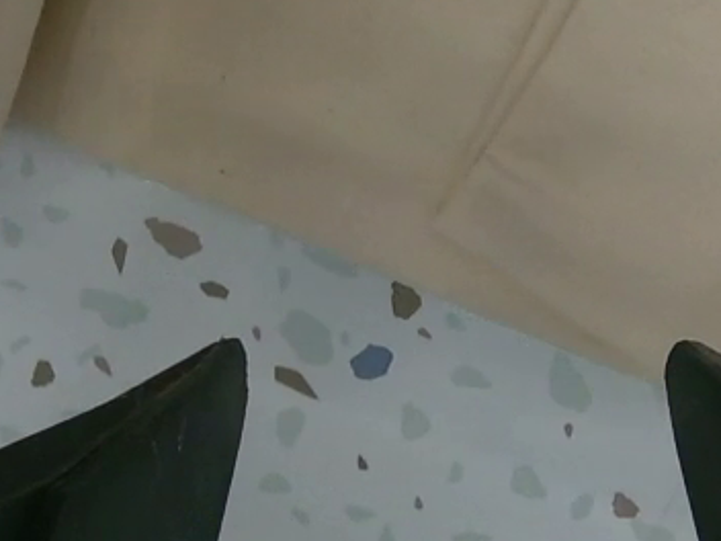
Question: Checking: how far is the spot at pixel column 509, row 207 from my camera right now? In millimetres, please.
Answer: 252 mm

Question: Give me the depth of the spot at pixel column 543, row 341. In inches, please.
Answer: 10 in

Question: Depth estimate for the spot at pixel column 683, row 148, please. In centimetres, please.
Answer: 23 cm

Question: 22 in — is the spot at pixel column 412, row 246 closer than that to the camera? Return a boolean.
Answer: true

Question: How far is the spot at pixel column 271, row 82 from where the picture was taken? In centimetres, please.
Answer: 26 cm

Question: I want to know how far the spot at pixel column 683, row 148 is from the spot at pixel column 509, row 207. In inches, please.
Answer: 2 in

